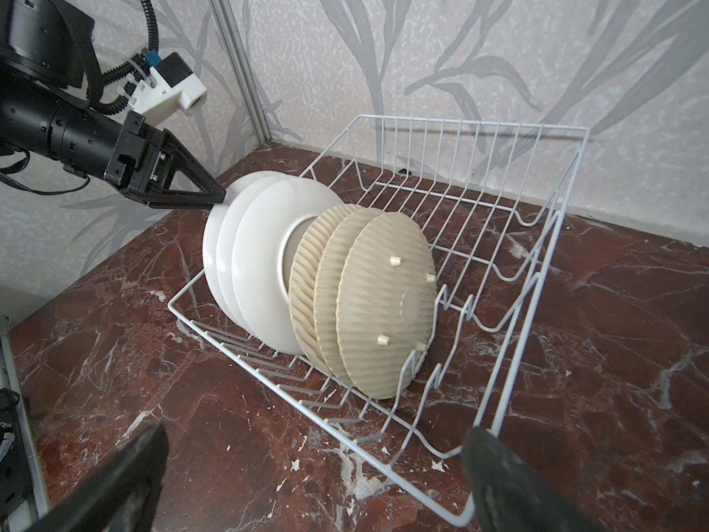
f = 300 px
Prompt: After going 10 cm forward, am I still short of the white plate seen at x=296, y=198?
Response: Yep.

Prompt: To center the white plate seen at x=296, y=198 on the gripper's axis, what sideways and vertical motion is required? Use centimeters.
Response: 2.1 left and 0.2 up

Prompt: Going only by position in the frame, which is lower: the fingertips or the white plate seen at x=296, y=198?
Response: The fingertips.

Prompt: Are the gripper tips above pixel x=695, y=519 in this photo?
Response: Yep.

